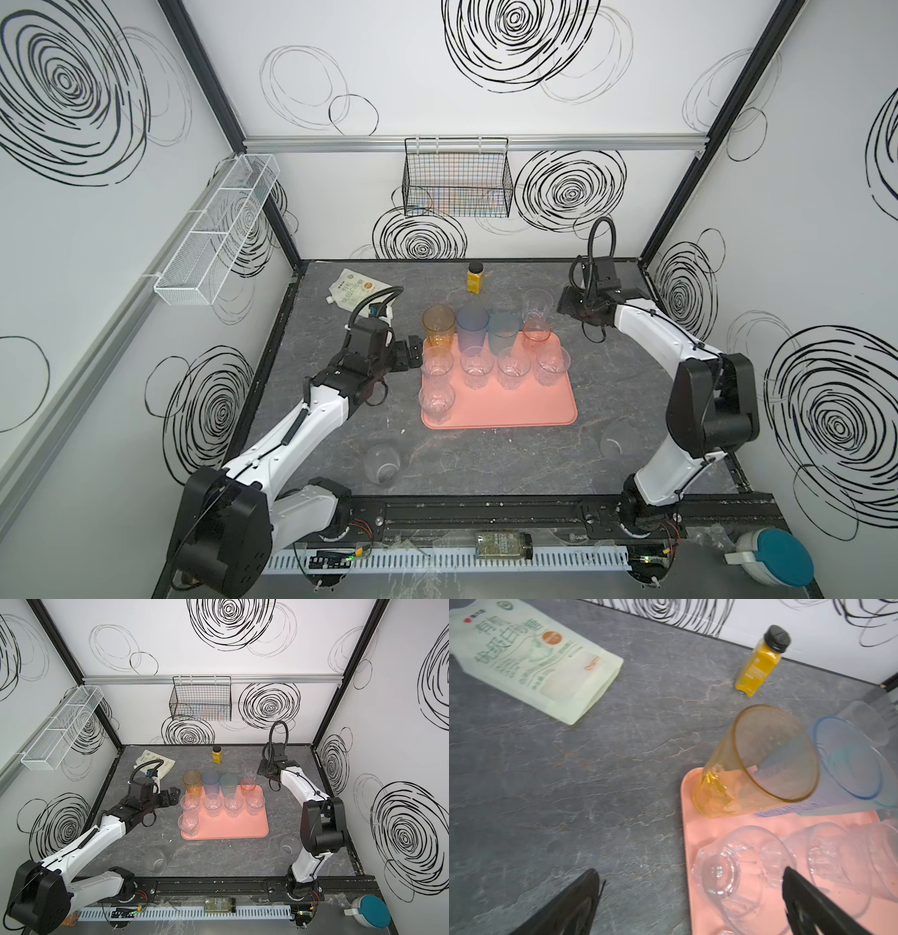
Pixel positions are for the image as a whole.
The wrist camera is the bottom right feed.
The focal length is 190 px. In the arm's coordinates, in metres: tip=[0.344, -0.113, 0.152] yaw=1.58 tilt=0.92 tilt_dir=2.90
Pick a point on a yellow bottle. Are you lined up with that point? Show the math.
Yellow bottle: pixel (760, 665)
Spot straight below the gripper: (651, 868)
Offset right in the image ≈ 0.152 m
Offset up in the image ≈ 0.293 m
Image right, in the arm's axes = (cos(yaw), sin(yaw)) = (cos(1.58), sin(1.58)) = (-0.009, 1.000)
Image up, in the arm's axes = (-sin(yaw), cos(yaw)) = (-1.000, -0.009)
Move = offset right × image right + offset up × image up = 0.152 × (-0.009, 1.000) + 0.293 × (-1.000, -0.009) = (-0.294, 0.149) m
New position = tip + move = (0.344, -0.113) + (-0.294, 0.149) = (0.050, 0.036) m
Distance to move = √((-0.294)² + 0.149²) = 0.330 m
Lined up (within 0.02 m)? 0.330 ≥ 0.02, so no
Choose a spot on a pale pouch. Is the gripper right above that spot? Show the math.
Pale pouch: pixel (526, 657)
Spot straight below the gripper: (651, 868)
Offset right in the image ≈ -0.188 m
Offset up in the image ≈ 0.242 m
Image right, in the arm's axes = (cos(yaw), sin(yaw)) = (cos(1.58), sin(1.58)) = (-0.009, 1.000)
Image up, in the arm's axes = (-sin(yaw), cos(yaw)) = (-1.000, -0.009)
Move = offset right × image right + offset up × image up = -0.188 × (-0.009, 1.000) + 0.242 × (-1.000, -0.009) = (-0.240, -0.190) m
New position = tip + move = (0.344, -0.113) + (-0.240, -0.190) = (0.104, -0.303) m
Distance to move = √((-0.240)² + (-0.190)²) = 0.306 m
Lined up (within 0.02 m)? 0.306 ≥ 0.02, so no
